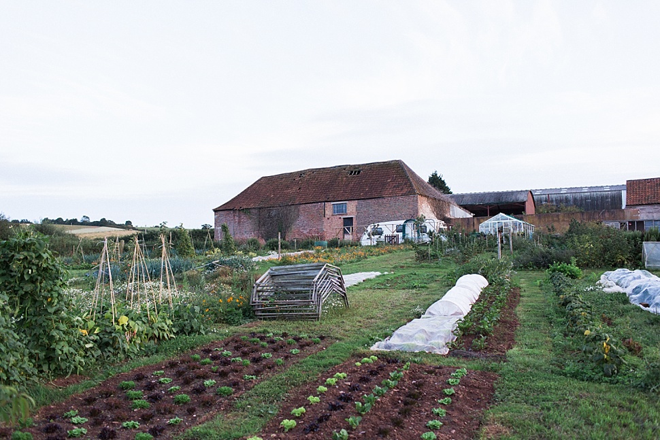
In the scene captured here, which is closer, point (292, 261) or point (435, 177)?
point (292, 261)

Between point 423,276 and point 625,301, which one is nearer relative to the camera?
point 625,301

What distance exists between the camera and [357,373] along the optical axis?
5129mm

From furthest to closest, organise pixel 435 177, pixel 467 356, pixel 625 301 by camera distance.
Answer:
pixel 435 177 → pixel 625 301 → pixel 467 356

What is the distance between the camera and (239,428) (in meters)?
3.85

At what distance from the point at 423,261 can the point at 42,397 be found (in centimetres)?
1453

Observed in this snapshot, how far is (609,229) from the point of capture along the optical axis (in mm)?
16172

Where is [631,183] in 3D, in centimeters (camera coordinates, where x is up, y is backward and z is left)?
(221, -2969, -1852)

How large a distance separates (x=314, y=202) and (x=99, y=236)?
1424 cm

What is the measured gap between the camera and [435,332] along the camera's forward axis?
6582 mm

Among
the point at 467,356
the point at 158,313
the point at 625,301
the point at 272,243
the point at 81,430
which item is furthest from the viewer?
the point at 272,243

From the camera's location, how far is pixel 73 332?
525 cm

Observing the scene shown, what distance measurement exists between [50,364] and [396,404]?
3506 millimetres

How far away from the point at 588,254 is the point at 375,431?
13327mm

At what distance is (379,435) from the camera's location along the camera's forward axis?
11.9 feet

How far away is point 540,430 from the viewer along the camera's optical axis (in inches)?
146

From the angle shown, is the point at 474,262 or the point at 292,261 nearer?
the point at 474,262

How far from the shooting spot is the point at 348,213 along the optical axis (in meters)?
33.2

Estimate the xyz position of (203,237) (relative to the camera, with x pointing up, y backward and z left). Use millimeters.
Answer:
(-1315, -35938, 9379)

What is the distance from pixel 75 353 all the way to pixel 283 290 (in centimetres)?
400

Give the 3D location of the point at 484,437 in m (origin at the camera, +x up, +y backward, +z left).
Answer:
(-1.62, -3.61, -1.15)

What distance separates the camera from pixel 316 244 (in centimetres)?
2900

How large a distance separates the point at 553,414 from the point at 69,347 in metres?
4.68
